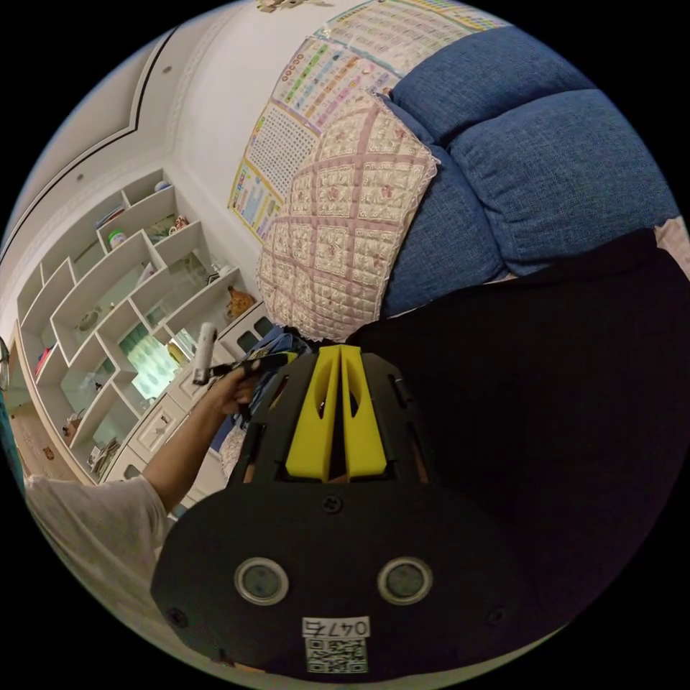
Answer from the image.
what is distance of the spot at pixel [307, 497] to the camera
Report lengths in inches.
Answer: 1.8 inches.
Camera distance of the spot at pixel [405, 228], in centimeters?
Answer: 38.7 centimeters.
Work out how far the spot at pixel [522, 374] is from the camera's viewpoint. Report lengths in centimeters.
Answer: 21.0 centimeters.
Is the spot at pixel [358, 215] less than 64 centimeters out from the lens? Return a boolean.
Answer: True
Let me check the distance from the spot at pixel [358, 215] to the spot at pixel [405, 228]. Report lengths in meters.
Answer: 0.139 meters.
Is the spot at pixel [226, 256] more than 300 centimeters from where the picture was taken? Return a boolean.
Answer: False
